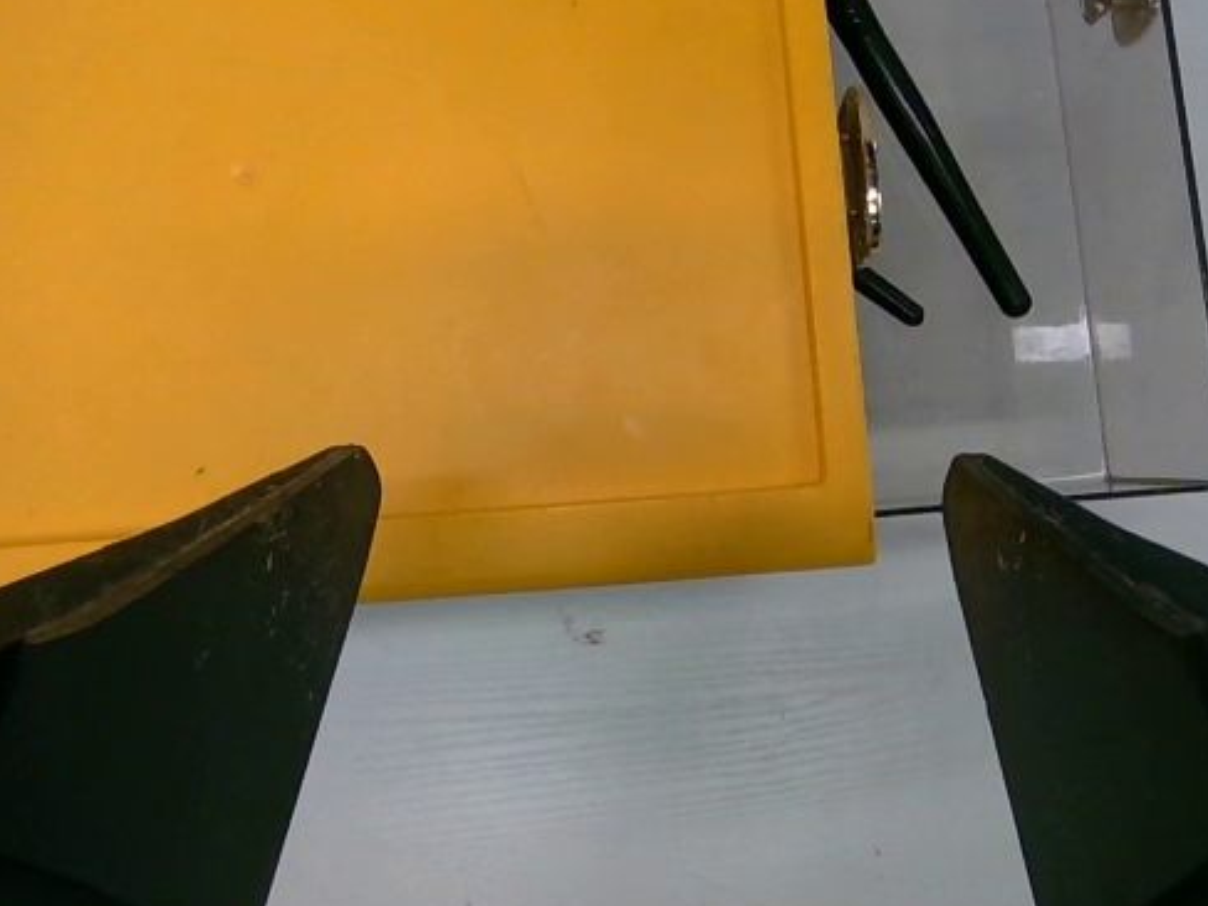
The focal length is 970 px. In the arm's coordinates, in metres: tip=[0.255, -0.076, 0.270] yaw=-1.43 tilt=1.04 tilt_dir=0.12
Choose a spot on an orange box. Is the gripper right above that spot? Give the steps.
Orange box: pixel (362, 122)
Where the gripper would land: (663, 476)
Gap right in the image ~ -0.058 m
Gap up in the image ~ 0.067 m
Image right, in the arm's axes = (cos(yaw), sin(yaw)) = (cos(-1.43), sin(-1.43)) = (0.140, -0.990)
Image up, in the arm's axes = (-sin(yaw), cos(yaw)) = (0.990, 0.140)
Move = gap right * image right + gap up * image up = -0.058 * (0.140, -0.990) + 0.067 * (0.990, 0.140) = (0.058, 0.067) m
Target = tip + move = (0.255, -0.076) + (0.058, 0.067) = (0.313, -0.009) m
Distance to move = sqrt(0.058**2 + 0.067**2) = 0.089 m
Lined up (within 0.02 m)? 0.089 >= 0.02, so no
